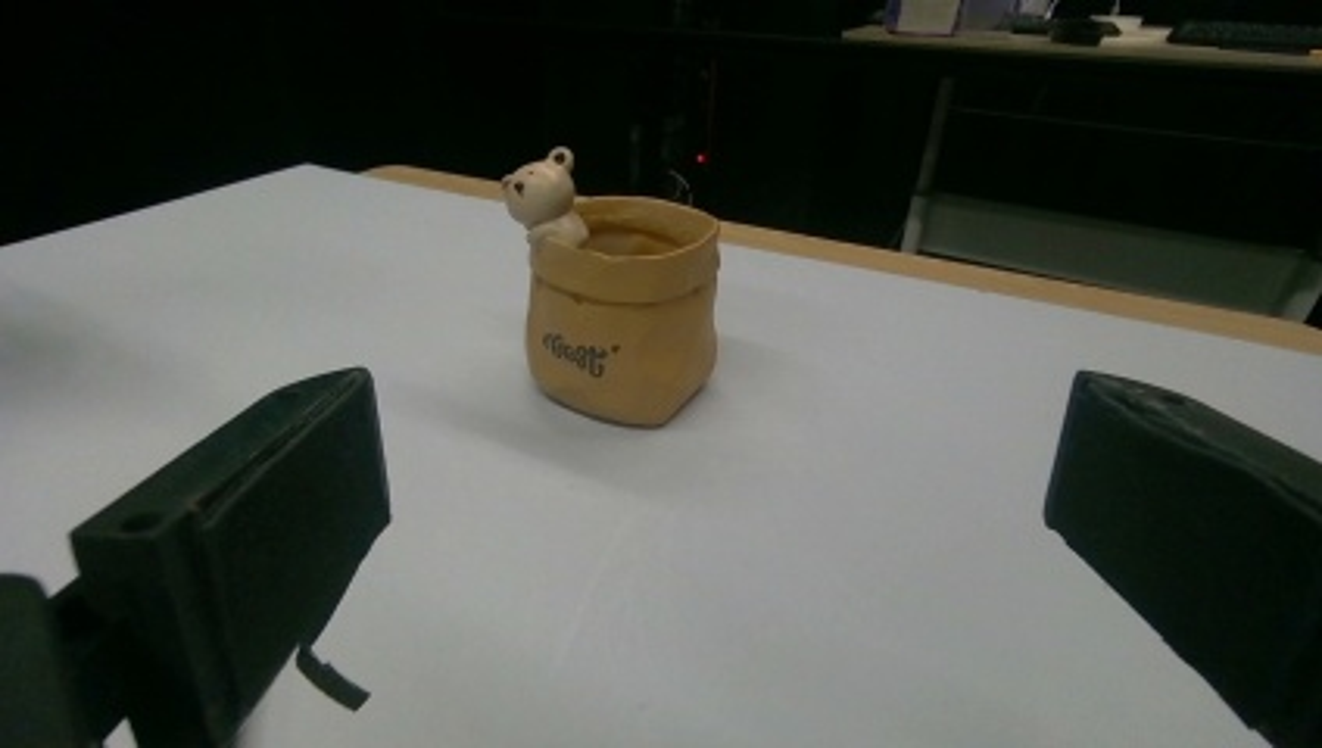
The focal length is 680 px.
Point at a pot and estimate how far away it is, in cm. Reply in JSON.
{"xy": [625, 313], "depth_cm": 25.6}
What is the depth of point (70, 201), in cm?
102.7
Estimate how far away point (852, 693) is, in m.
0.183
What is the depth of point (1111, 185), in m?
1.420
